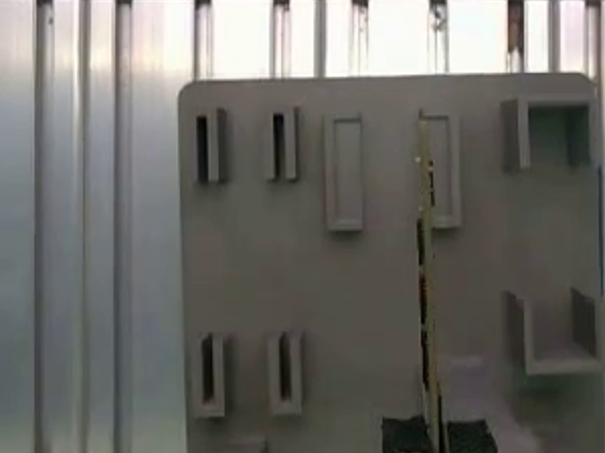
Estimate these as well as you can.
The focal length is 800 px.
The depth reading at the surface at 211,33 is 406mm.
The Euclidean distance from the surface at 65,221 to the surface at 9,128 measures 55mm.
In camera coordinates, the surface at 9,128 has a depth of 417mm.
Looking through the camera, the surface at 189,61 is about 406mm away.
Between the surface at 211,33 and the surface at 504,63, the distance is 150mm.
